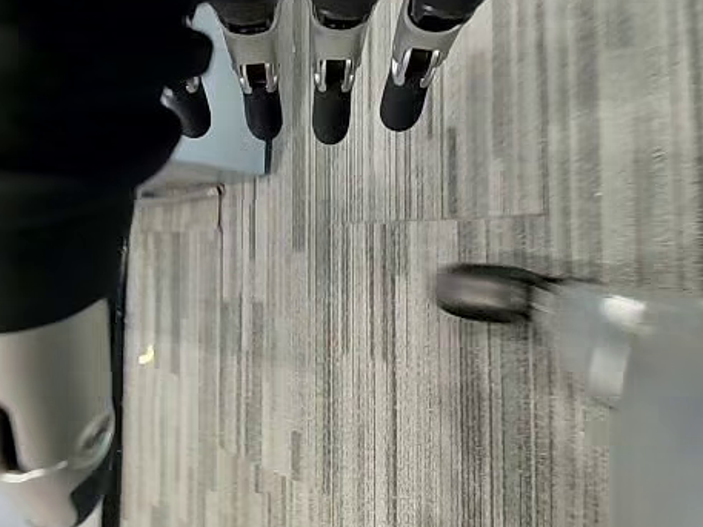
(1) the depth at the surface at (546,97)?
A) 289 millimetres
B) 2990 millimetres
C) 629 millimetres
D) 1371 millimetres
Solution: C
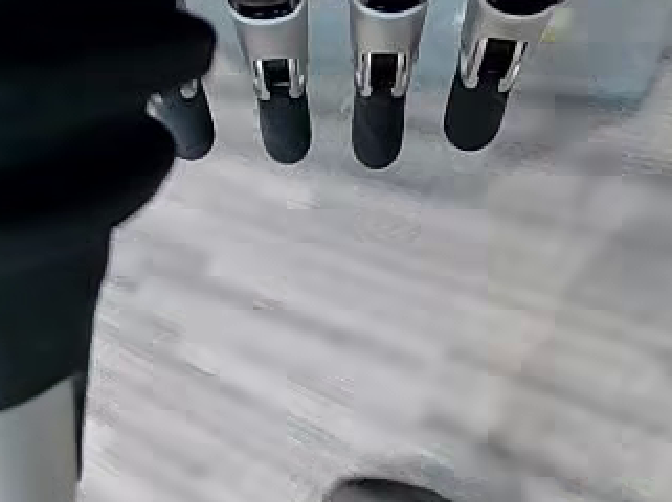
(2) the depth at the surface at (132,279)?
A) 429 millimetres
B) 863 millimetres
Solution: B
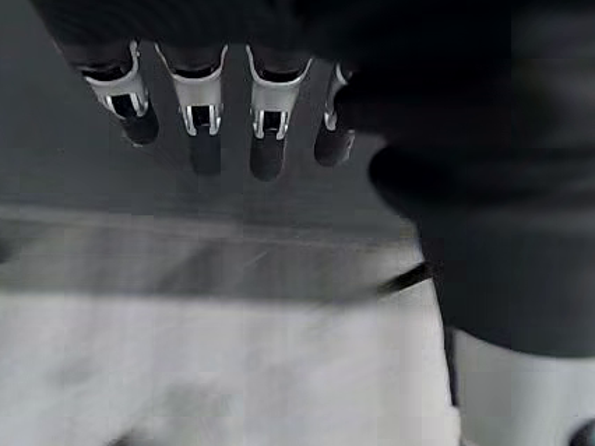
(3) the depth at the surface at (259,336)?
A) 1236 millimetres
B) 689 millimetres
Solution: B
